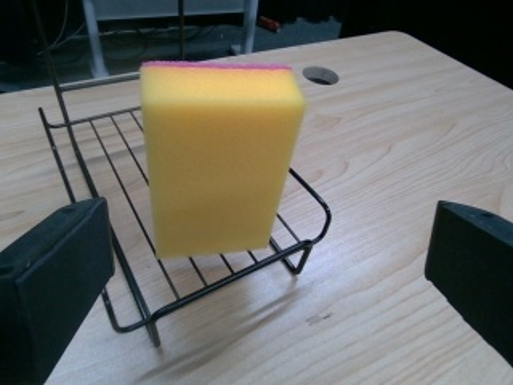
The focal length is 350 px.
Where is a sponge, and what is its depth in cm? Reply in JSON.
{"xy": [223, 109], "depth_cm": 14.5}
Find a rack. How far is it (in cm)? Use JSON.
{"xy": [95, 141], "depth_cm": 32.7}
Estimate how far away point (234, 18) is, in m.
2.137
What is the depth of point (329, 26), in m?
2.277
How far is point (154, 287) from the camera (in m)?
0.236
